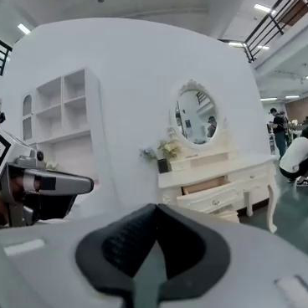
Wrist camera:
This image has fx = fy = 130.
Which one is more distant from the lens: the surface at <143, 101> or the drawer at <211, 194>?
the surface at <143, 101>
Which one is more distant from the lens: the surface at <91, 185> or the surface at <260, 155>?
the surface at <260, 155>
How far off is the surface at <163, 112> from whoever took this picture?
approximately 1.3 m
